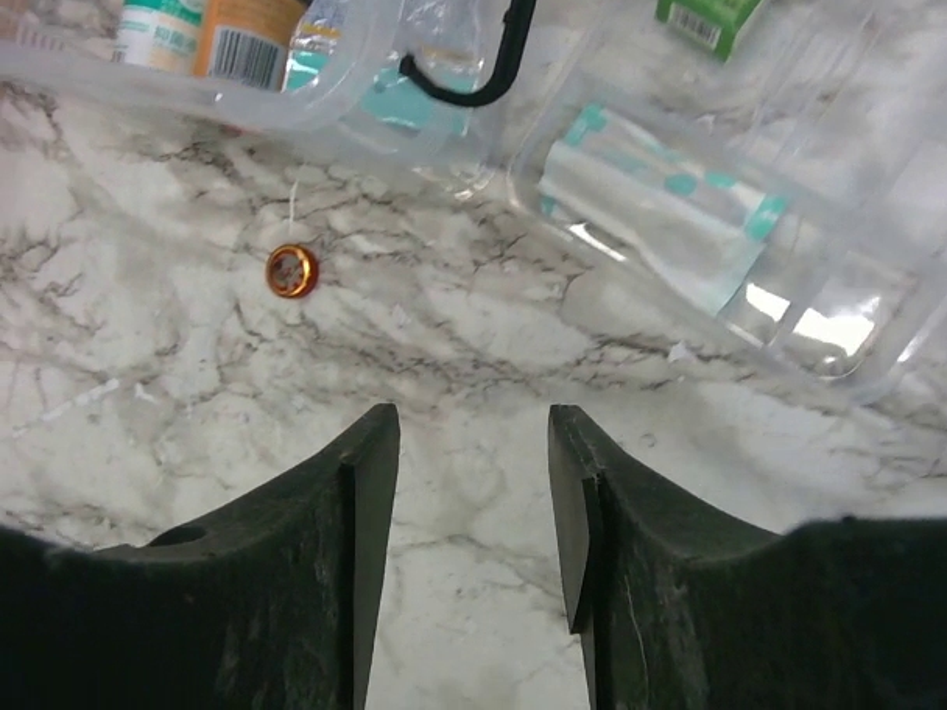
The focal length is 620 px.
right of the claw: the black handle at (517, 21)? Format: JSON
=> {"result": true}
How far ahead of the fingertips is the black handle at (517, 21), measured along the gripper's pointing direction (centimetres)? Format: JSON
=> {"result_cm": 12.0}
